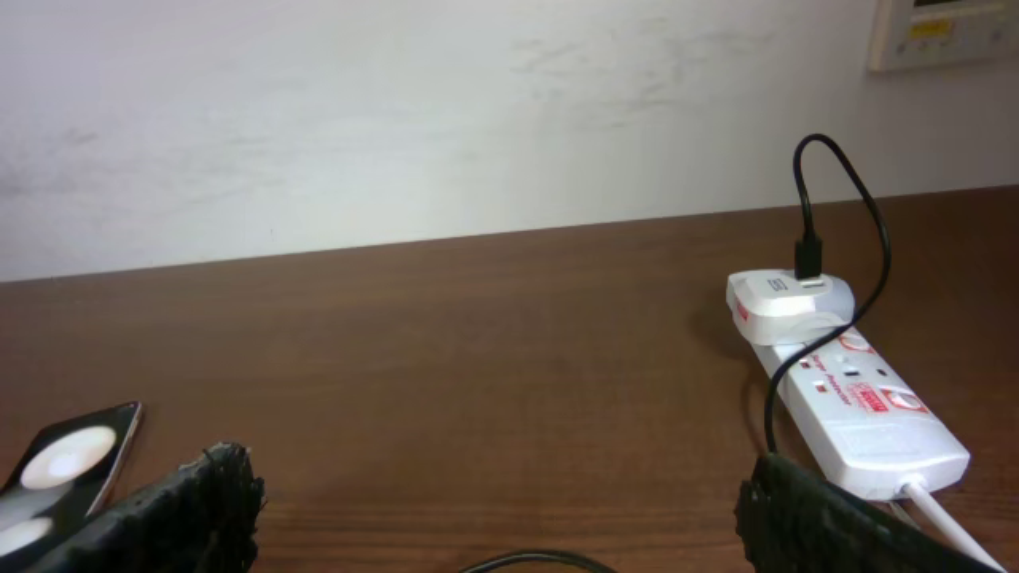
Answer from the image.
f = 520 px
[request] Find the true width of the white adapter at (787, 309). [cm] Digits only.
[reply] 5.0
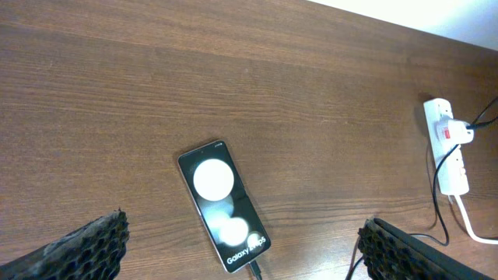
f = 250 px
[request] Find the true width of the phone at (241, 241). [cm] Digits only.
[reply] 6.9
